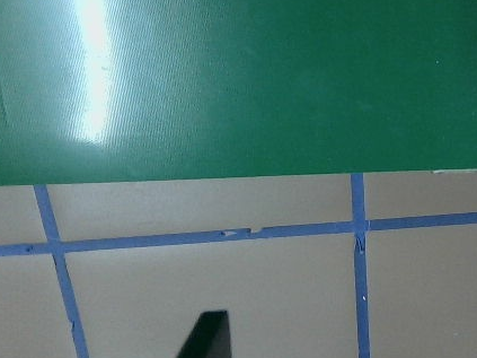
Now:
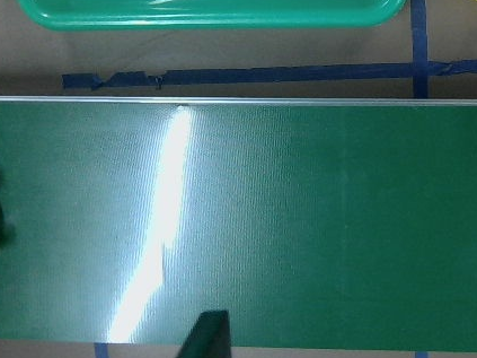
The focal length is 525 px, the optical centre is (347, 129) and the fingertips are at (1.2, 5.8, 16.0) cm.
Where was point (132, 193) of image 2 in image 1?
[53, 30]
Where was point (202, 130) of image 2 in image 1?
out of view
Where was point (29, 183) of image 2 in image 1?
out of view
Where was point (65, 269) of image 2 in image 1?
out of view
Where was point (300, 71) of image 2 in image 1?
out of view
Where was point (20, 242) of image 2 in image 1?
out of view
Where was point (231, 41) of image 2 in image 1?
out of view
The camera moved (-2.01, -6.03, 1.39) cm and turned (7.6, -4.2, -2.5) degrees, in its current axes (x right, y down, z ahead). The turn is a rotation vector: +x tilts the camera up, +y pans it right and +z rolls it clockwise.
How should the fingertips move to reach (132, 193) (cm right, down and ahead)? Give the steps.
Match in image 1: (53, 30)
Lens distortion: small
Corrected for the turn = (53, 30) rotated by (-7.6, 4.2, 2.5) degrees = (109, 92)
Parallax in y = 92 − 193 = -101 px
Pixels from centre = 92 − 129 = -37 px
Depth = (focal length × move down − pixels from centre × move ahead) / parallax = (525 × (-6.03) − (-37) × 1.39) / (-101) = (-3165.75 − (-51.43)) / (-101) = -3114.32 / (-101) = 30.8 cm
Right of the camera = (x − centre x) × depth / focal length = (132 − 347) × 30.8 / 525 = -12.6 cm
Down from the camera = (y − centre y) × depth / focal length = (193 − 129) × 30.8 / 525 = 3.8 cm
Offset = (right, down, depth) − fingertips = (-12.6, 3.8, 30.8) − (1.2, 5.8, 16.0) = (-13.8, -2.0, 14.8) cm
Between the fingers? no
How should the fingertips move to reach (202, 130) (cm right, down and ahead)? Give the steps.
Match in image 1: out of view, so can't triangulate
Depth by eye ≈ 29.9 cm
Right of the camera = (x − centre x) × depth / focal length = (202 − 347) × 29.9 / 525 = -8.3 cm
Down from the camera = (y − centre y) × depth / focal length = (130 − 129) × 29.9 / 525 = 0.1 cm
Offset = (right, down, depth) − fingertips = (-8.3, 0.1, 29.9) − (1.2, 5.8, 16.0) = (-9.5, -5.7, 13.9) cm
Between the fingers? no
